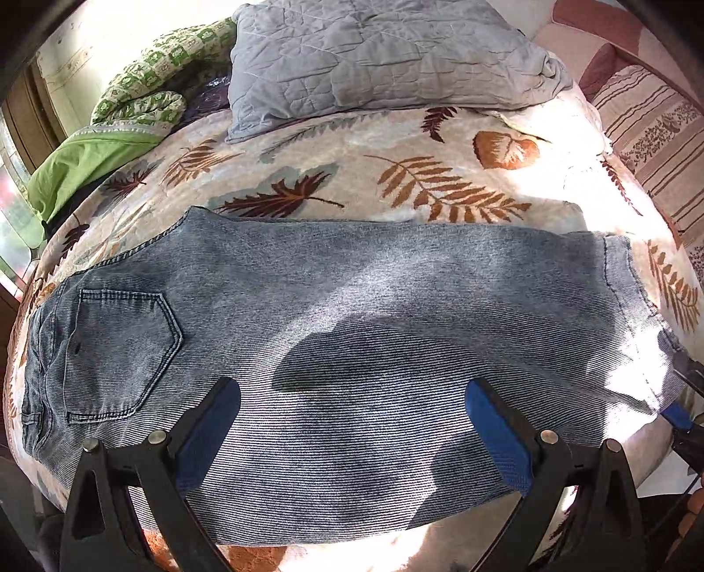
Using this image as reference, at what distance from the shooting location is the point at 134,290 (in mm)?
170

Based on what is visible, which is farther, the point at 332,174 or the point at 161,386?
the point at 332,174

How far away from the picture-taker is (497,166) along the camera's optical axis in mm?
266

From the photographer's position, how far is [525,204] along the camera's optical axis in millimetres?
224

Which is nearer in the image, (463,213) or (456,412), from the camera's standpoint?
(456,412)

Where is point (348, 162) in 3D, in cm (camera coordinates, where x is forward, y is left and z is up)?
(27.9, 0.2, 16.0)

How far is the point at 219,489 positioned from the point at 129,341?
130 millimetres

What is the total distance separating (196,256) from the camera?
0.188 meters

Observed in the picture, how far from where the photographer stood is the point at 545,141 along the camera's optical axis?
30.7cm

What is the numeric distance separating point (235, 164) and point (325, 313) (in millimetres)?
293

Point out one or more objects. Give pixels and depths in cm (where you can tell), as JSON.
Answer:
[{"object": "striped cushion", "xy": [651, 128]}, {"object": "grey quilted pillow", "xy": [387, 57]}, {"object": "green cloth", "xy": [84, 167]}, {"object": "leaf-patterned bedspread", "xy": [440, 176], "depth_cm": 25.8}]

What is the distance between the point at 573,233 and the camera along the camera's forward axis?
17.2 cm

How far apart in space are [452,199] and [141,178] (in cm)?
52.1

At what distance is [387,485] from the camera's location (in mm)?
99

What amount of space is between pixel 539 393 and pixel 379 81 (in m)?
0.440

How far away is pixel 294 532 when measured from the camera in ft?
0.287

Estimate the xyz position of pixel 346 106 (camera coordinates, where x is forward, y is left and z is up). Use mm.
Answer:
(355, 7, 320)

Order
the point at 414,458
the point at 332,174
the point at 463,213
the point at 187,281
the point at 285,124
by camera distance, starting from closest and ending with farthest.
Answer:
the point at 414,458 → the point at 187,281 → the point at 463,213 → the point at 332,174 → the point at 285,124
